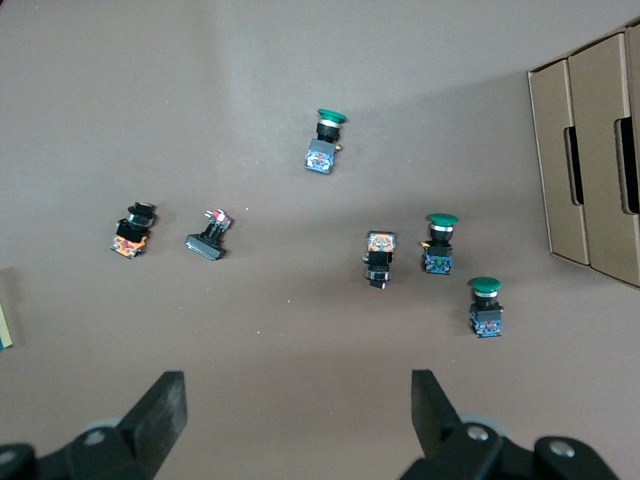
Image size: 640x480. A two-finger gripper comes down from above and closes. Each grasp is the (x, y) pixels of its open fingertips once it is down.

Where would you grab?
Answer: [[428, 213], [451, 272]]

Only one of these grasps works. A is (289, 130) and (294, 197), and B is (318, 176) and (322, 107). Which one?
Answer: B

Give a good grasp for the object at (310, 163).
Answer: [[305, 136], [348, 149]]

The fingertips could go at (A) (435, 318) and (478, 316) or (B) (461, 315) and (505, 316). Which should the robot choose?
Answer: B

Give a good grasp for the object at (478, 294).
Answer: [[463, 306], [507, 304]]

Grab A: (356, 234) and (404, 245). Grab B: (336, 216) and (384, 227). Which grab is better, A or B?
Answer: A

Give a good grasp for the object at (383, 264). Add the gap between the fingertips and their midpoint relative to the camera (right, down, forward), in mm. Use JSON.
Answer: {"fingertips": [[356, 254], [397, 260]], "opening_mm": 57, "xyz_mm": [76, 22, 538]}

